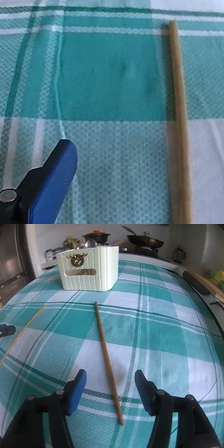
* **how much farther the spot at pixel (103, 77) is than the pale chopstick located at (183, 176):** 3 cm.
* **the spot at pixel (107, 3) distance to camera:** 20 cm.
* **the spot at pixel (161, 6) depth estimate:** 20 cm.
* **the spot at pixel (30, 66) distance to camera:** 17 cm.
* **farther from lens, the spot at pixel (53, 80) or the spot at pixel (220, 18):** The spot at pixel (220, 18).
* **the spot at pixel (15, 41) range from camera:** 18 cm.
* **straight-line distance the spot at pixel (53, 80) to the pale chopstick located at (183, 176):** 10 cm.
